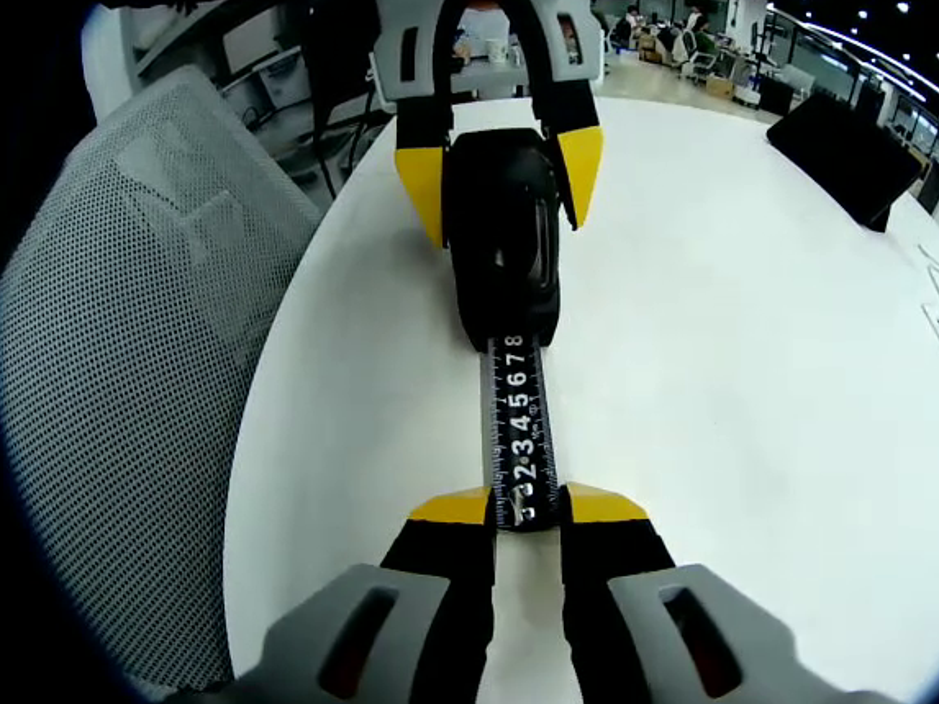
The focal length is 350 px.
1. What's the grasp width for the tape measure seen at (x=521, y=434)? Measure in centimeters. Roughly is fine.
About 2 cm, judging by the image.
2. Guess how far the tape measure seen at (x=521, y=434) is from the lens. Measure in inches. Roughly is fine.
Approximately 5 in.
